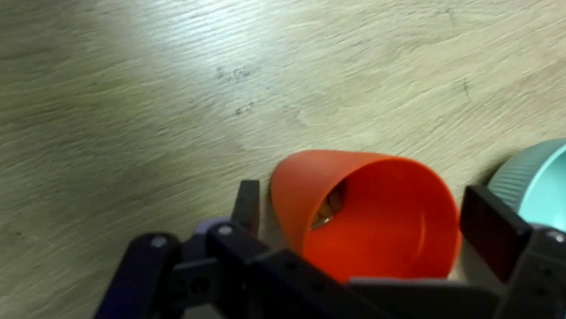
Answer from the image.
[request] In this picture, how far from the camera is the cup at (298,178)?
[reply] ~232mm
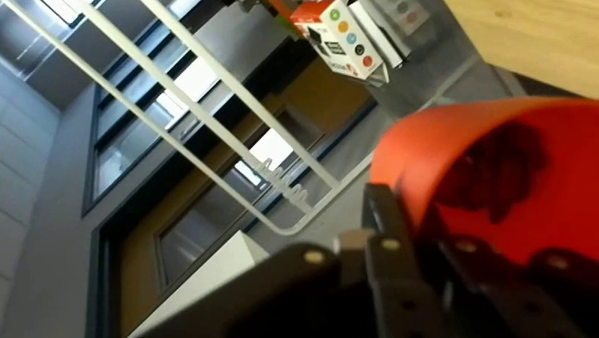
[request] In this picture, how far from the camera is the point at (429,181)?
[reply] ~146mm
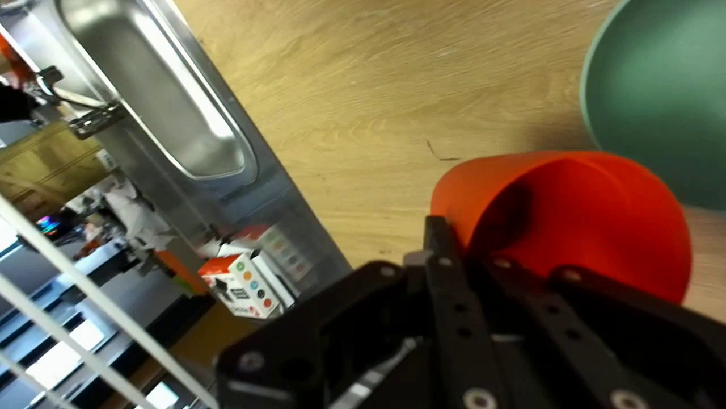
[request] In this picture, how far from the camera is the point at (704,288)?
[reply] ~379mm
